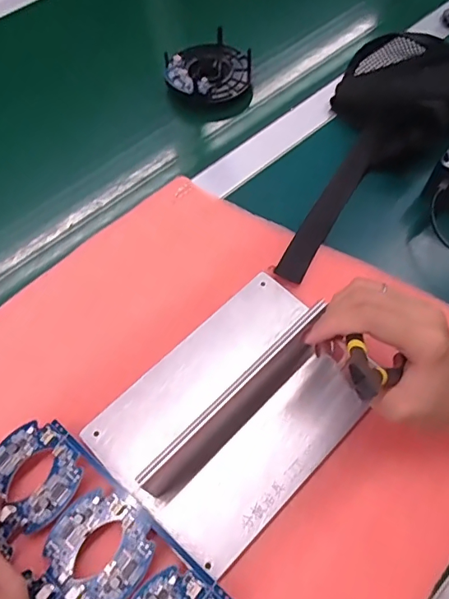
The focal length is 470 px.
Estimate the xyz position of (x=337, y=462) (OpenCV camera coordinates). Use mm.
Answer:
(85, 121, 350)

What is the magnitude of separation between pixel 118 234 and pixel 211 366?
0.167 m

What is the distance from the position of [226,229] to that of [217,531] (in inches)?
10.26

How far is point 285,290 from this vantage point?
1.330ft

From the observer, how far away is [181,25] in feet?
2.943

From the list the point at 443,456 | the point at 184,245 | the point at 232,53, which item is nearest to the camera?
the point at 443,456

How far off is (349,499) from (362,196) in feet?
0.977

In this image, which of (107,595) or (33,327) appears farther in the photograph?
(33,327)

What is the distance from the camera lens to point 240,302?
15.76 inches

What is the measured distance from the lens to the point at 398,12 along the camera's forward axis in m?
0.815

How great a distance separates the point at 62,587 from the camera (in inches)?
11.76

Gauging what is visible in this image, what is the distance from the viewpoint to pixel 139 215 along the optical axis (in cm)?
46.2

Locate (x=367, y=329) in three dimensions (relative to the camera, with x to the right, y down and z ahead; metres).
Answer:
(0.085, 0.018, 0.278)

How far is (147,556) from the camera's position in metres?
0.303

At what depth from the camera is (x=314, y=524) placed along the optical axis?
1.102 feet

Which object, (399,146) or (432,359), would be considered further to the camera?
(399,146)

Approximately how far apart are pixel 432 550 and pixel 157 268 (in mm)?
313

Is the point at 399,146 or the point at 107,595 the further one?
the point at 399,146

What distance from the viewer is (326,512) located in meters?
0.339

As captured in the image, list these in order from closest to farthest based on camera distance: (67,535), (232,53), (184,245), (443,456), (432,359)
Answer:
(432,359), (67,535), (443,456), (184,245), (232,53)

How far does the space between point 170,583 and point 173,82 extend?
0.493 meters

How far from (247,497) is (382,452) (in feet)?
0.352

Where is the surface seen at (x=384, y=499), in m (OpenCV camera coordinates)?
(0.116, 0.146, 0.340)
